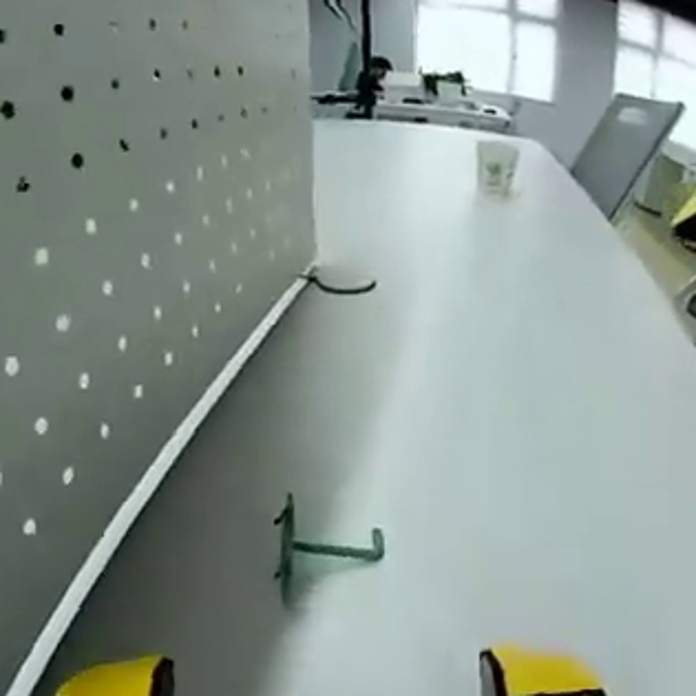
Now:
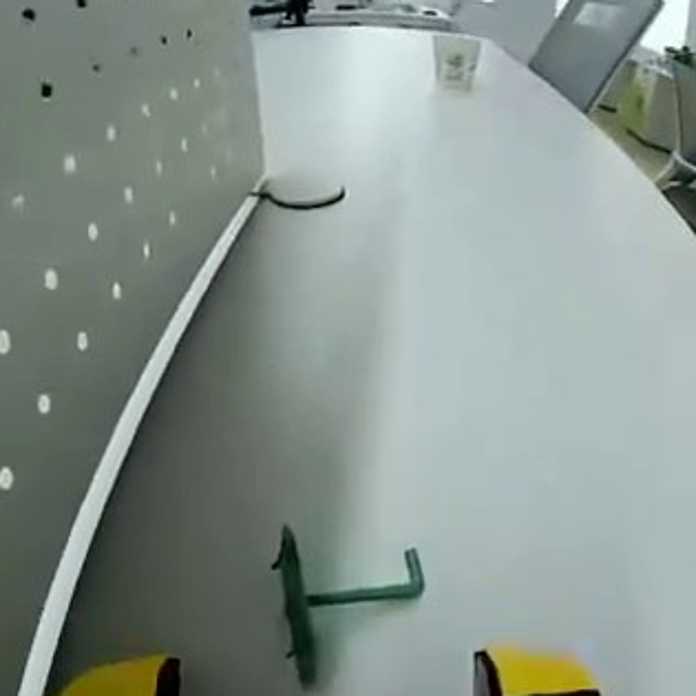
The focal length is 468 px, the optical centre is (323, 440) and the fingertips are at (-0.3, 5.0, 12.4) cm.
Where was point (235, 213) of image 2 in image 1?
[284, 291]
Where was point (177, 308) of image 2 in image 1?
[216, 376]
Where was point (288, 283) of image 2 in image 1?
[320, 353]
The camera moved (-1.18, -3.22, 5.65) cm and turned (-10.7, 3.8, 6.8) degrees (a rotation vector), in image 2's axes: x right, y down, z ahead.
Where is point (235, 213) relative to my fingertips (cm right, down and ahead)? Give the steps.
Same point in image 1: (284, 291)
Lens distortion: too large to triangulate
Estimated depth: about 24.9 cm
Right of the camera: about -5.2 cm
Down from the camera: about -13.4 cm
Offset = (right, down, depth) - fingertips = (-5.2, -13.4, 24.9) - (-0.3, 5.0, 12.4) = (-4.9, -18.4, 12.5) cm
Would closing now pinch that exact spot? no
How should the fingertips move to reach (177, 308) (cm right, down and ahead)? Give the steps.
Same point in image 1: (216, 376)
Lens distortion: too large to triangulate
Estimated depth: about 19.9 cm
Right of the camera: about -6.6 cm
Down from the camera: about -6.0 cm
Offset = (right, down, depth) - fingertips = (-6.6, -6.0, 19.9) - (-0.3, 5.0, 12.4) = (-6.3, -11.0, 7.5) cm
Would closing now pinch that exact spot? no
